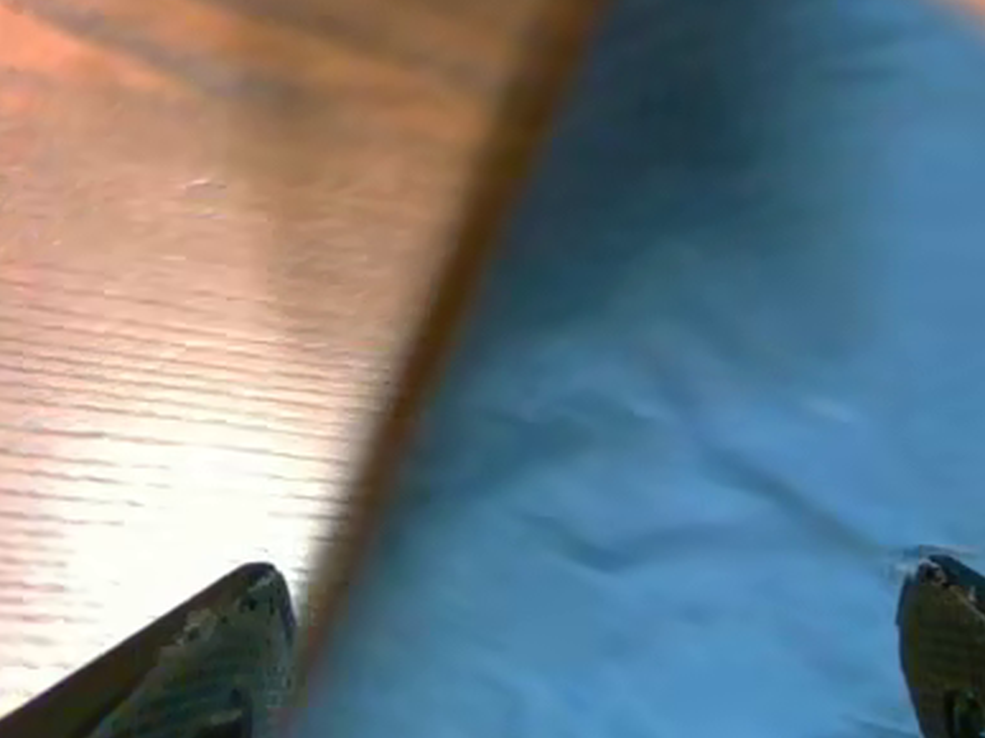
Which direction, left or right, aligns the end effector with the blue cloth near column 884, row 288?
Right.
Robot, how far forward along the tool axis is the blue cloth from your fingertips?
14.7 cm.
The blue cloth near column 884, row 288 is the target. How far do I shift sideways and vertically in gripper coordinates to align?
Right 8.3 cm, down 2.7 cm.
